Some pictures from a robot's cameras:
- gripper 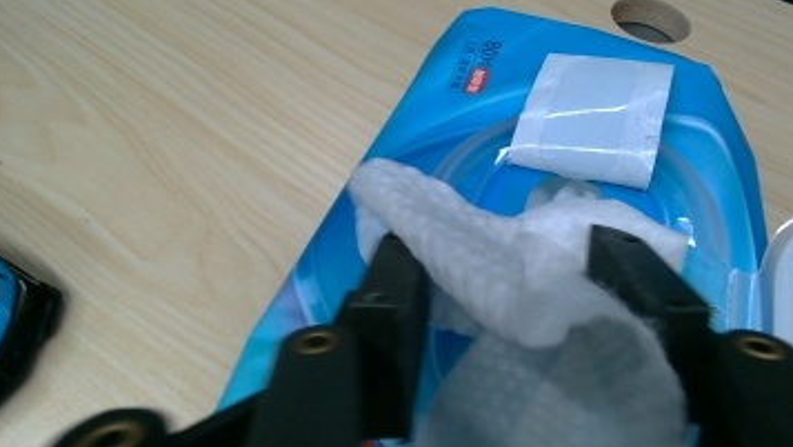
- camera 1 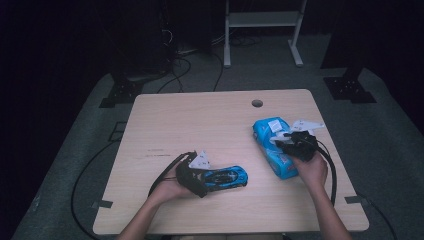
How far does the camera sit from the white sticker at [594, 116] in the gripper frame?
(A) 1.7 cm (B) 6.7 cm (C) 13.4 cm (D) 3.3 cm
(C)
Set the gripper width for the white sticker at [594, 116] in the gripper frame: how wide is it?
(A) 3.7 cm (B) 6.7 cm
(A)
